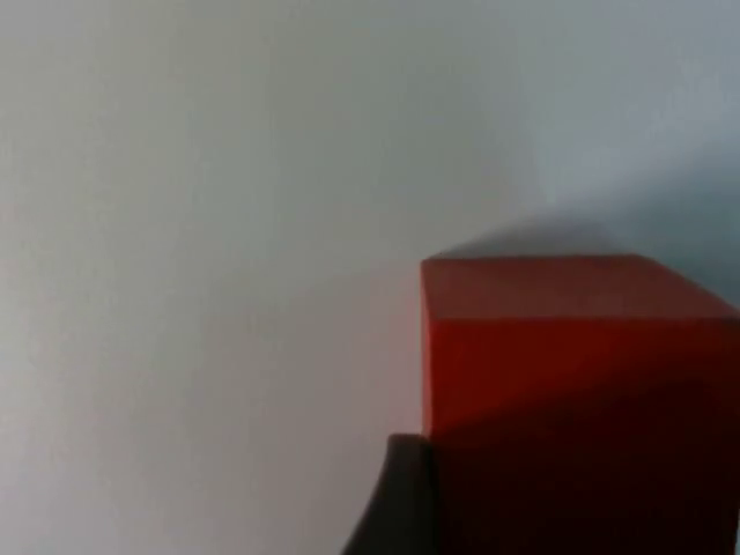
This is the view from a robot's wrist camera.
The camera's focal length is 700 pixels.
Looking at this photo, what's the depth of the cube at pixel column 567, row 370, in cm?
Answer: Roughly 11 cm
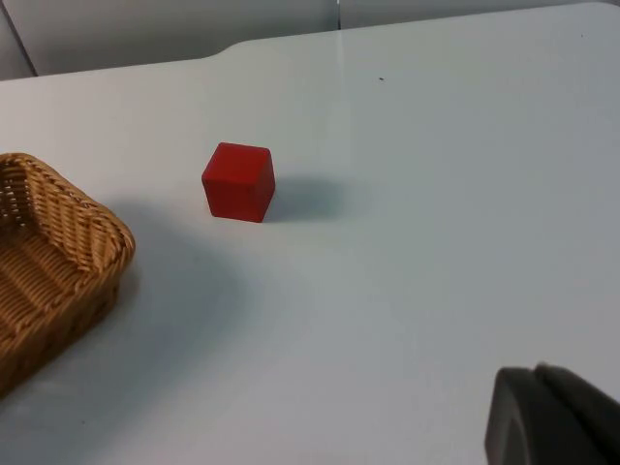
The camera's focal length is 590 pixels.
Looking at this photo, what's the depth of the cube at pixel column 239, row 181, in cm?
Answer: Roughly 50 cm
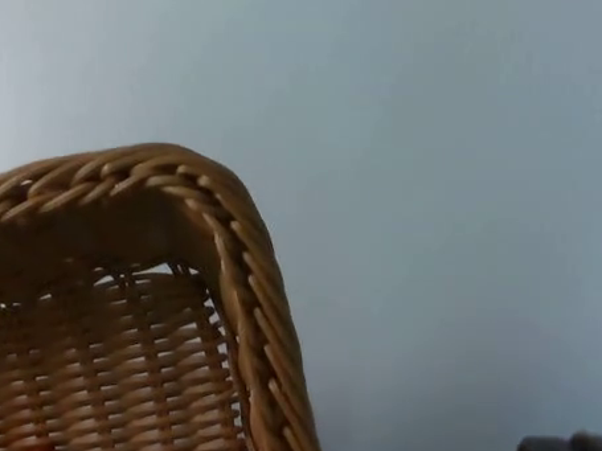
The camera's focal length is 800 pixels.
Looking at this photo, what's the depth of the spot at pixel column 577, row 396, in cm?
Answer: Roughly 38 cm
